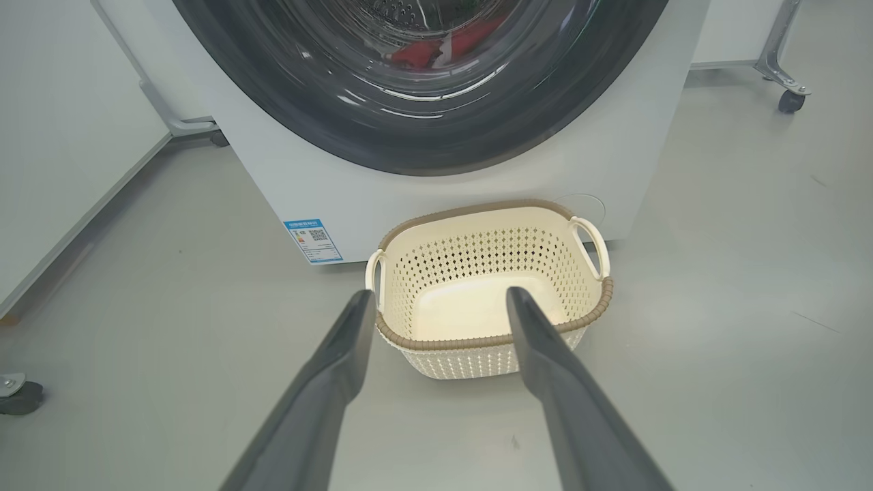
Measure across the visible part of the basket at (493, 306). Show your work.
True span: about 23.9 cm
Edges: (475, 206), (505, 373)
Apparent span = sqrt((505 - 475)^2 + (373 - 206)^2) = 170 px
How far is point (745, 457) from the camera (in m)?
0.37
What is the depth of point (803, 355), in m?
0.43
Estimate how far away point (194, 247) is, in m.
0.75
